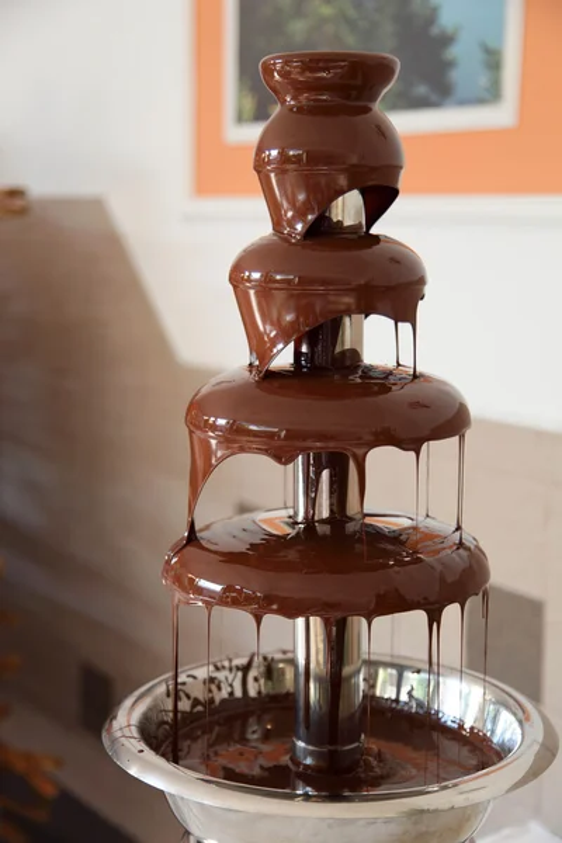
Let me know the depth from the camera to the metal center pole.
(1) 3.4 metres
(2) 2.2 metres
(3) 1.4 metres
3
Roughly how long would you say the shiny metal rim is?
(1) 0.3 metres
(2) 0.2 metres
1
